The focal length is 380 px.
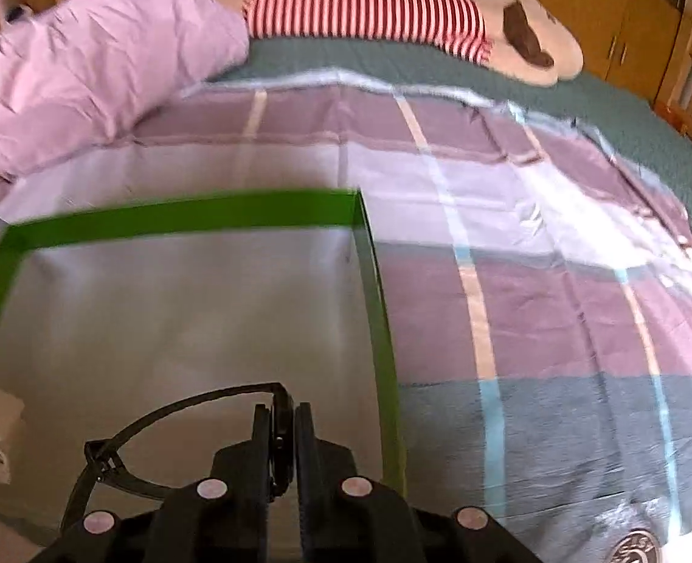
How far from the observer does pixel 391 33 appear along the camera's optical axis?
693 millimetres

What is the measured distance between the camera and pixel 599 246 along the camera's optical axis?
34.5 cm

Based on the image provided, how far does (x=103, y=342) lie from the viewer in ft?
0.757

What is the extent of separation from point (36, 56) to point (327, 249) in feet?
1.607

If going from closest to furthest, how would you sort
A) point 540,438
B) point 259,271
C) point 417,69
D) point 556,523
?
point 556,523
point 540,438
point 259,271
point 417,69

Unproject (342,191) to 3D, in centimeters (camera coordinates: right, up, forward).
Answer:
(-0.2, 5.8, 23.8)

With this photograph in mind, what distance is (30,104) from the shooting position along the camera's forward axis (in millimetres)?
319

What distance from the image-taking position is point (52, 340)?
22.5cm

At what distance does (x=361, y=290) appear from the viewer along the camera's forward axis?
0.764 ft

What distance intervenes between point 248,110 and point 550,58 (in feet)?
2.226

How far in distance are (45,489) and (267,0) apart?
33.89 inches

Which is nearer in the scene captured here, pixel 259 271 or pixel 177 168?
pixel 259 271

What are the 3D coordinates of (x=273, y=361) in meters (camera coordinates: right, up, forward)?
(-0.047, -0.052, 0.239)

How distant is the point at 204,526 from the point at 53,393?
0.770ft

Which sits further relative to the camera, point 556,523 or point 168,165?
point 168,165

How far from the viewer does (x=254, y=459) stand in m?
0.080

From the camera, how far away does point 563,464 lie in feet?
0.684
